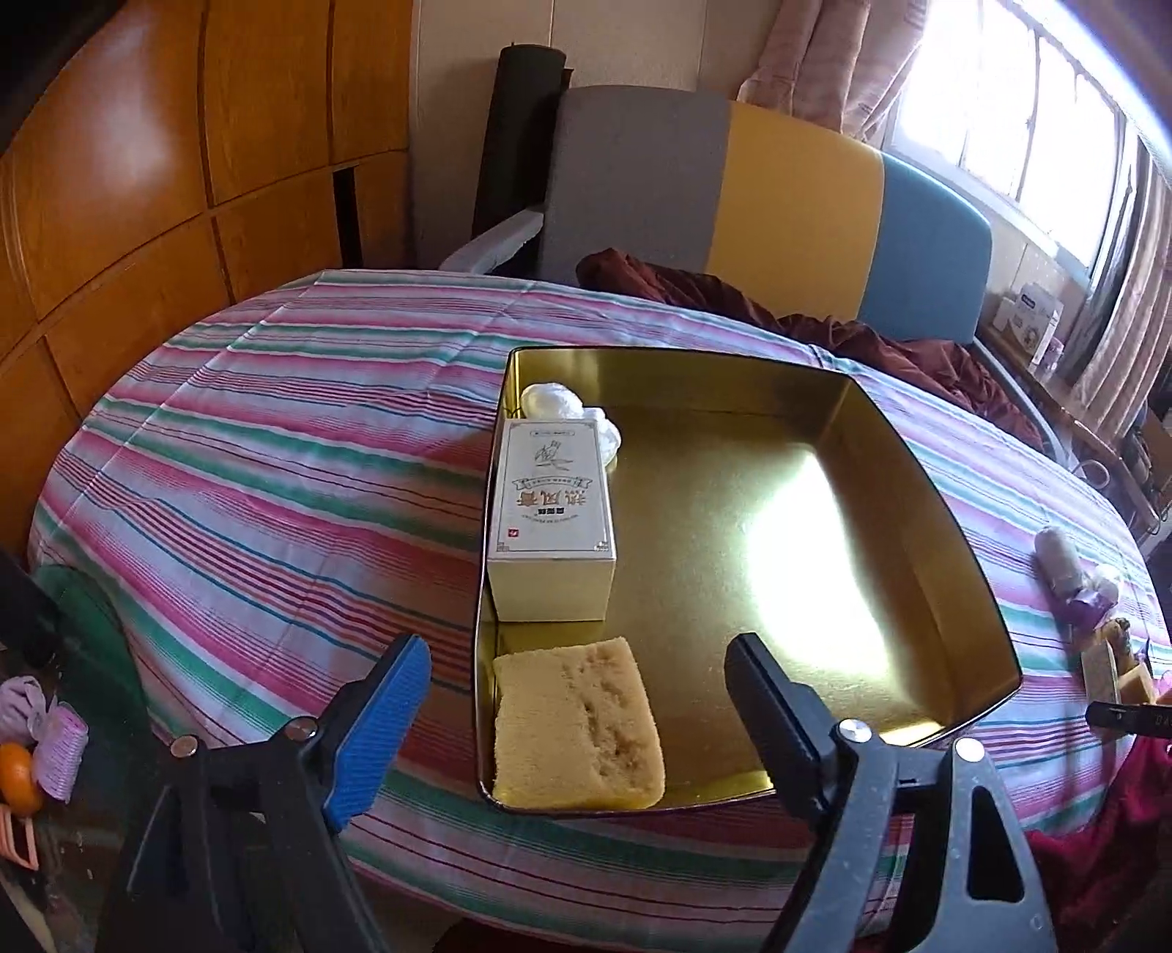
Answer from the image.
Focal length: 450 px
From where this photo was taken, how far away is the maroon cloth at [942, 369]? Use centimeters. about 53.0cm
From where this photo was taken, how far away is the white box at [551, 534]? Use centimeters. about 18.3cm
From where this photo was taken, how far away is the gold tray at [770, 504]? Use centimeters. about 27.8cm
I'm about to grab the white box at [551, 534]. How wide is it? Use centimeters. about 5.0cm
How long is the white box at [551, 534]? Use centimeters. about 10.2cm
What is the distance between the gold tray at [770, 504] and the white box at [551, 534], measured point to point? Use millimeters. about 168mm
